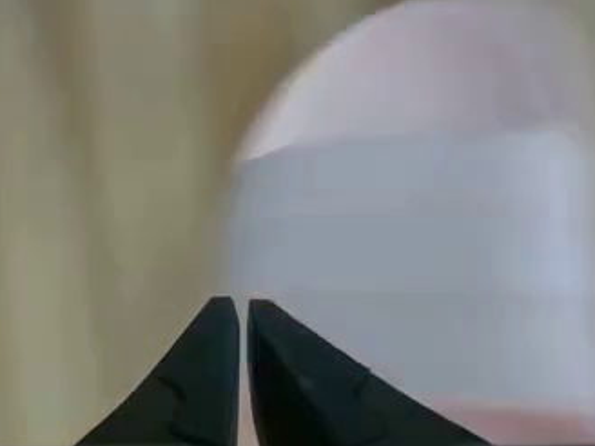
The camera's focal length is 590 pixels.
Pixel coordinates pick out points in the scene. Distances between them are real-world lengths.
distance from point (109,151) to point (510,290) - 147 millimetres
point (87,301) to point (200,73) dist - 96 millimetres
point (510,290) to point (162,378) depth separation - 119 millimetres
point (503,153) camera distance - 195 millimetres
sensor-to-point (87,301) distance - 217 millimetres
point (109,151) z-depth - 221 millimetres
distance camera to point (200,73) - 216 millimetres
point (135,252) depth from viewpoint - 215 millimetres
